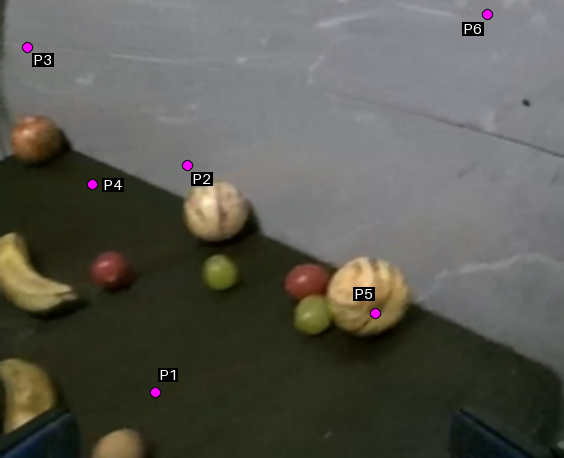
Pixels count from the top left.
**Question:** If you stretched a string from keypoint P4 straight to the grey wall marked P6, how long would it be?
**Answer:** 18.3 in

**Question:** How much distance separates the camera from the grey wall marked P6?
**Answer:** 10.8 in

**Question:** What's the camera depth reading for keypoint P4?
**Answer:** 23.9 in

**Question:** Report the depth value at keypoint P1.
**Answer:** 14.3 in

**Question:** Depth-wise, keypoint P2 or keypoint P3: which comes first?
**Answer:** Keypoint P2

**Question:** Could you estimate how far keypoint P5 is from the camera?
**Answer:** 14.3 in

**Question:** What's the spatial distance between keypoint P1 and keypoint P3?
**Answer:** 20.1 in

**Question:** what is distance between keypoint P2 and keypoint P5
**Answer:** 10.1 in

